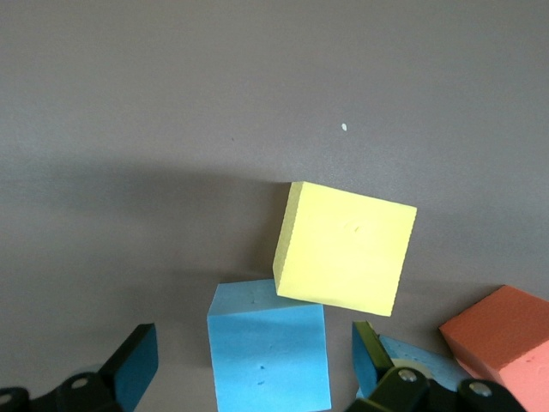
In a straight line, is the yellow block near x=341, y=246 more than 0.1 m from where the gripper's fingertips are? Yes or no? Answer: no
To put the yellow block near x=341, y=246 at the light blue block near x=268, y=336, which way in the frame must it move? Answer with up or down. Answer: down
